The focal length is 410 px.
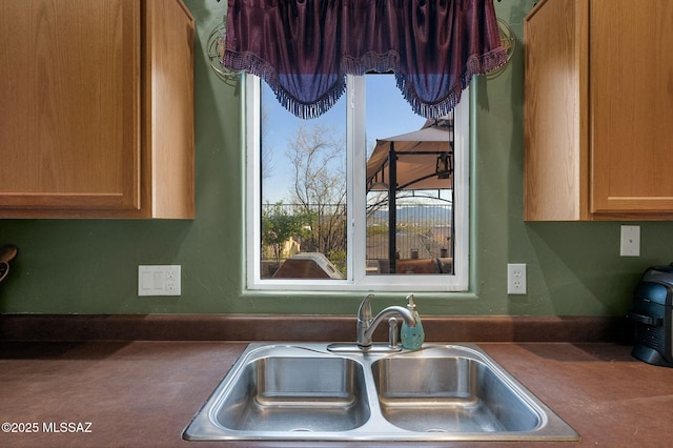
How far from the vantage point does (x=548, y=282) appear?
1553 mm

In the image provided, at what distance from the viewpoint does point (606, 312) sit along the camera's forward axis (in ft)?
5.07

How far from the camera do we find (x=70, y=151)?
1180mm

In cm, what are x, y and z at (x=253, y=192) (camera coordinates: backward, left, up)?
(-162, 32, 12)

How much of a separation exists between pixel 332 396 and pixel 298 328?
0.27 m

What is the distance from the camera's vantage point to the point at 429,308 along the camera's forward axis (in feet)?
5.08

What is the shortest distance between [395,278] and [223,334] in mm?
695

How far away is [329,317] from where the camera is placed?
1535 mm

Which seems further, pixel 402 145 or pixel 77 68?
pixel 402 145

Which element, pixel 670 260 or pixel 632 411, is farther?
pixel 670 260

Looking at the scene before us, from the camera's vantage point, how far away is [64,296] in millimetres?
1550

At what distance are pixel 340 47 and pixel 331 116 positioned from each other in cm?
27

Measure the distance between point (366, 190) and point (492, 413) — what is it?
0.89 metres

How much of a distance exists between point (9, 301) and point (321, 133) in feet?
4.38

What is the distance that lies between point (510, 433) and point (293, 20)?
4.69 ft

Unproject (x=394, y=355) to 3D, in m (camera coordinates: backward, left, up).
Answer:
(-1.38, -0.19, -0.44)

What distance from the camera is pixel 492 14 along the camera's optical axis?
1432 mm

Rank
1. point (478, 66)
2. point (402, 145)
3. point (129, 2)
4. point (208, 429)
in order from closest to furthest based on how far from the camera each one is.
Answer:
1. point (208, 429)
2. point (129, 2)
3. point (478, 66)
4. point (402, 145)

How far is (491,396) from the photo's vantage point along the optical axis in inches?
50.1

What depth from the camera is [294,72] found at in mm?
1499

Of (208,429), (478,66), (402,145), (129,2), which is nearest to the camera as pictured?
(208,429)

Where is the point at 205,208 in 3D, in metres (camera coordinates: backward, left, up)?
(-1.56, 0.49, 0.06)

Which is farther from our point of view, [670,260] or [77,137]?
[670,260]
